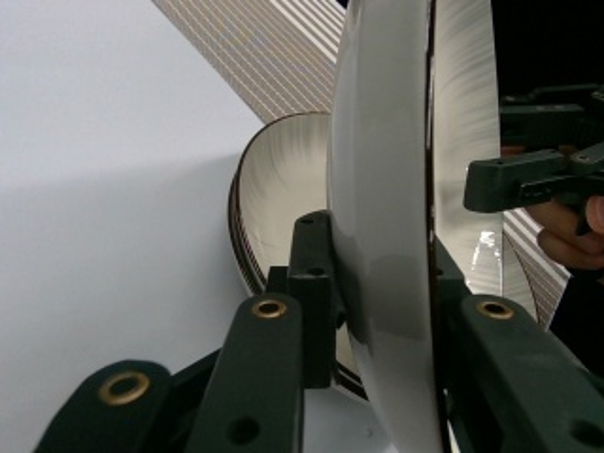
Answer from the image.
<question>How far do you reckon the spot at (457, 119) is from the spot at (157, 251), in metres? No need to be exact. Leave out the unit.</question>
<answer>0.15</answer>
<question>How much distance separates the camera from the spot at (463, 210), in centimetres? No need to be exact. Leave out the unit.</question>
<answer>20</answer>
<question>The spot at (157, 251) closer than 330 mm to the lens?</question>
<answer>yep</answer>
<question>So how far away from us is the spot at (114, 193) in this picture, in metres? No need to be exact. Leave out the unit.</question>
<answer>0.20</answer>
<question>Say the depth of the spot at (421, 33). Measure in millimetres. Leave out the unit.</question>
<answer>63</answer>
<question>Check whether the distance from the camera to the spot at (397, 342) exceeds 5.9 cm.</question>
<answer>yep</answer>
